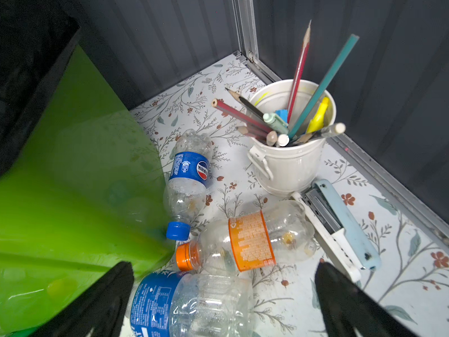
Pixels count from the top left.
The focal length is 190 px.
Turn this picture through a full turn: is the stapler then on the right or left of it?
right

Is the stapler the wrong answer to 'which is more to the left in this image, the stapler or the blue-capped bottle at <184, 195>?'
yes

